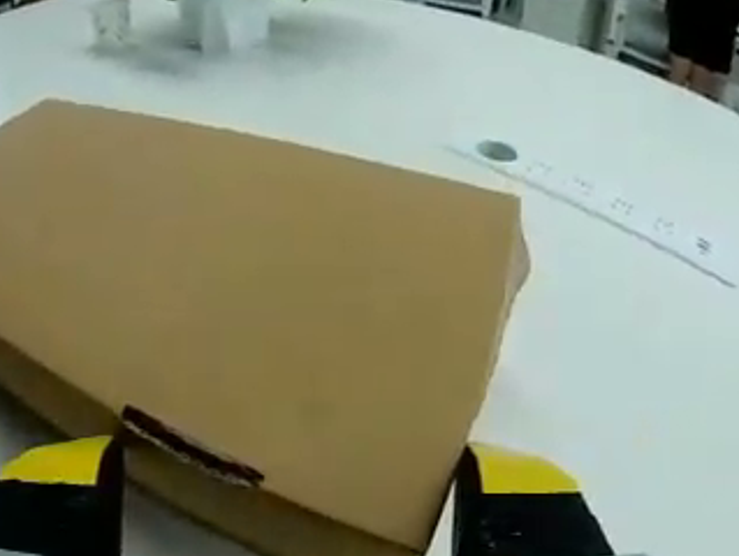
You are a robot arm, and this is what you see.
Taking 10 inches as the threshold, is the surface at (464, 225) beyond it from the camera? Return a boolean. false
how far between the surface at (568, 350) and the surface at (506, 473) 7.3 inches
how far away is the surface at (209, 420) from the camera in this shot 4.2 inches
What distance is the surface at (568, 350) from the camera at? 10.4 inches
